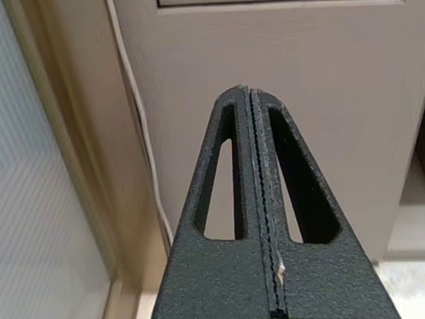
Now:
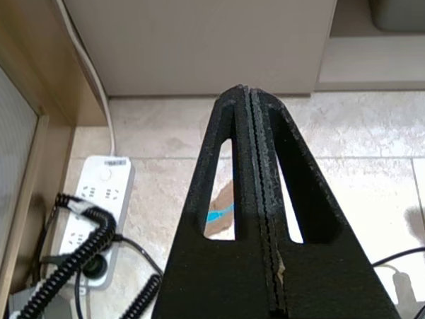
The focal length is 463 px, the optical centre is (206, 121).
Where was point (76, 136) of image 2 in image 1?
[142, 302]
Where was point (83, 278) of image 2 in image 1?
out of view
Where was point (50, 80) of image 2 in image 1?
[128, 243]
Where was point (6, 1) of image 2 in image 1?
[108, 167]
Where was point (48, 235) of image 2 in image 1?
out of view
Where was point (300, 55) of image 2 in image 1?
[371, 222]
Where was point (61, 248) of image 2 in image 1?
out of view
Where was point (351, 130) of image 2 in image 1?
out of view
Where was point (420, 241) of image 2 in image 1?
out of view
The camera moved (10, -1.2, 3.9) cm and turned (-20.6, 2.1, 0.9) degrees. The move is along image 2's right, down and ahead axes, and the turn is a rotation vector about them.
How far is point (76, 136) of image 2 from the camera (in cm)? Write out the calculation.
Same point in image 1: (142, 302)
Lens distortion: small
Without the rotation = (142, 302) rotated by (20.6, -2.1, -0.9) degrees = (131, 129)
Disparity in x = 131 - 76 = 55 px
Pixels from centre = 131 - 206 = -75 px
Depth = (focal length * move right - pixels from centre * move ahead) / disparity = (463 * 10 - (-75) * 3.9) / 55 = (4630 - (-292.5)) / 55 = 4922.5 / 55 = 89.5 cm
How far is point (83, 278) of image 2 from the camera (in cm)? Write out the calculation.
Same point in image 1: out of view, so can't triangulate
Depth by eye ≈ 73.5 cm
